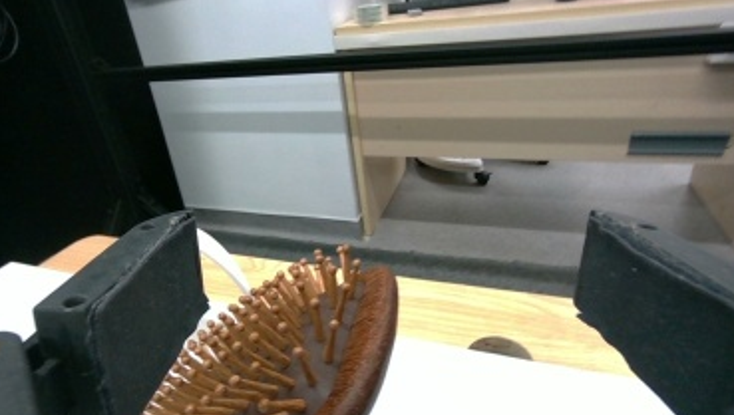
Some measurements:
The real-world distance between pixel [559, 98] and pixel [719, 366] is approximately 1.258 m.
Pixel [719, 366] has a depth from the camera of 0.065 m.
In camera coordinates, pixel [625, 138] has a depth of 1.192 m.
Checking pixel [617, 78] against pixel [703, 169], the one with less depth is pixel [617, 78].
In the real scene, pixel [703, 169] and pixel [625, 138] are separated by 0.682 m, point to point.
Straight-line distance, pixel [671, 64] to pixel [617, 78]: 0.113 m.
